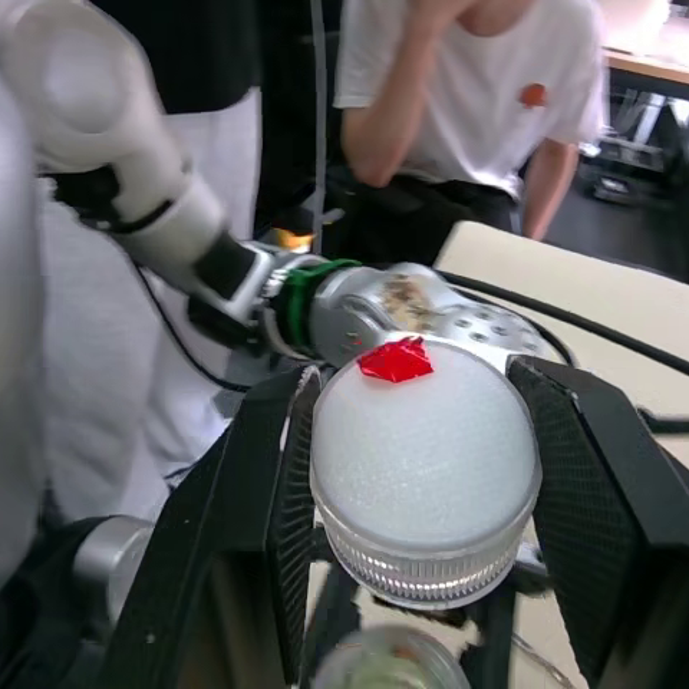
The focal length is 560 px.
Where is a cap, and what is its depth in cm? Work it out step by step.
Location: (424, 467)
Edges: (394, 342), (457, 606)
Size in the image = √((457 - 394)² + (606 - 342)²) = 271 px
True size ≈ 4.5 cm
Depth = focal length × true size / size in the image = 560 × 4.5 / 271 = 9.3 cm
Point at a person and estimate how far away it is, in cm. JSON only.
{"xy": [470, 72], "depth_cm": 91.0}
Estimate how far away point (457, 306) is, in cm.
26.0
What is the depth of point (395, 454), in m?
0.087
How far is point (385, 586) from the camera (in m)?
0.087
